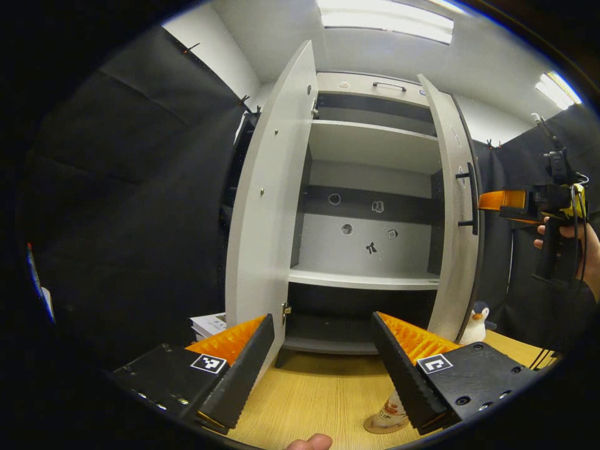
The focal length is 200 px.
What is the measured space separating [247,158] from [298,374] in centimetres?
60.7

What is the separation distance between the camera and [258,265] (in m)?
0.25

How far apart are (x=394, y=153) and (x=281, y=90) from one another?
0.51 meters

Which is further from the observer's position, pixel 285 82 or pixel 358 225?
pixel 358 225

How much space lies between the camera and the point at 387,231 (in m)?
0.70

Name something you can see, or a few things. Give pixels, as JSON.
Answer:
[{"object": "coaster", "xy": [375, 429]}]

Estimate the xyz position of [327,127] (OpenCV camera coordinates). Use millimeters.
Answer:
(74, -327, 524)

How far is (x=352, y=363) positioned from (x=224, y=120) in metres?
1.49

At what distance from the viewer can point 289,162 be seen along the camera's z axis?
350mm

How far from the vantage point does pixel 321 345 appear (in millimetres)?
455

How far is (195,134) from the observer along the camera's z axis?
0.85 metres

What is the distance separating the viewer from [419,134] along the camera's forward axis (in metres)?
0.46

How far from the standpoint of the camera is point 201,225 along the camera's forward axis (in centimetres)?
96.7

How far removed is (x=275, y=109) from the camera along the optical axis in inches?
9.09

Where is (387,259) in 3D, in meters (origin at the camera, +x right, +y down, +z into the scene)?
(0.330, 0.151, 0.699)

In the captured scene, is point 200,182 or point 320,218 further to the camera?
point 200,182

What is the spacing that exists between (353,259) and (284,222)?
44.5 centimetres

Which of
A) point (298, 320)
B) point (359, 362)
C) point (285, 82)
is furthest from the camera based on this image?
point (298, 320)
